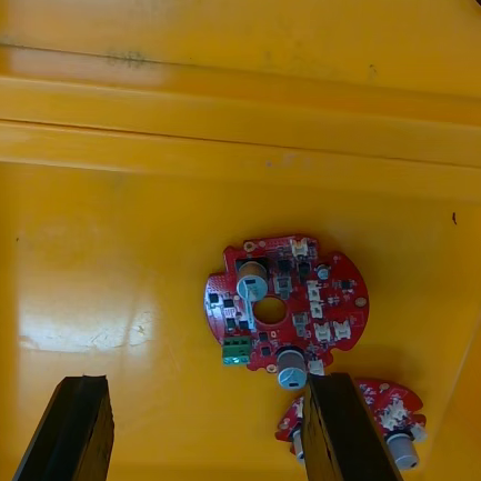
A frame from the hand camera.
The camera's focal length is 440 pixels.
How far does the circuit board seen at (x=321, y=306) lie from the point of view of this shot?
~24.1 centimetres
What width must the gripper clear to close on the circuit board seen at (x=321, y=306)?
~9.1 centimetres
